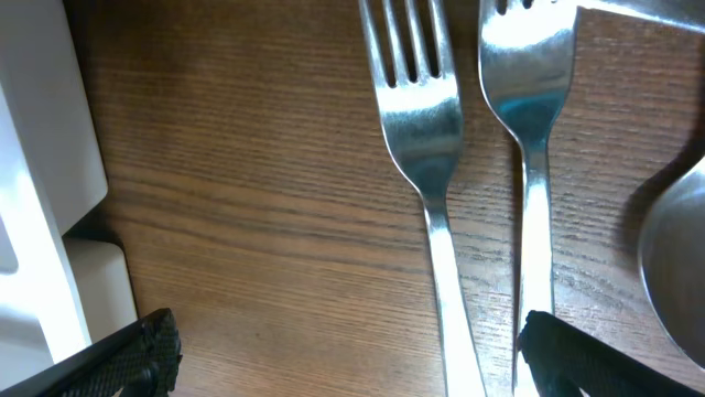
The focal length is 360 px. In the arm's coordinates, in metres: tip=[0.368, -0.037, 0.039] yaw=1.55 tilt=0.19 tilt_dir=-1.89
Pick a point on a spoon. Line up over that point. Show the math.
Spoon: pixel (672, 238)
Spot straight below the gripper: (372, 241)
Gap right in the picture ≈ 0.094 m
Gap up in the picture ≈ 0.015 m
Picture right, in the arm's axes = (cos(yaw), sin(yaw)) = (cos(1.55), sin(1.55)) = (0.021, 1.000)
Picture up, in the arm's axes = (-sin(yaw), cos(yaw)) = (-1.000, 0.021)
Move = gap right × picture right + gap up × picture up = 0.094 × (0.021, 1.000) + 0.015 × (-1.000, 0.021) = (-0.013, 0.094) m
New position = tip + move = (0.368, -0.037) + (-0.013, 0.094) = (0.355, 0.057) m
Length of the move = √((-0.013)² + 0.094²) = 0.095 m
Lined up already (within 0.02 m)? 0.095 ≥ 0.02, so no
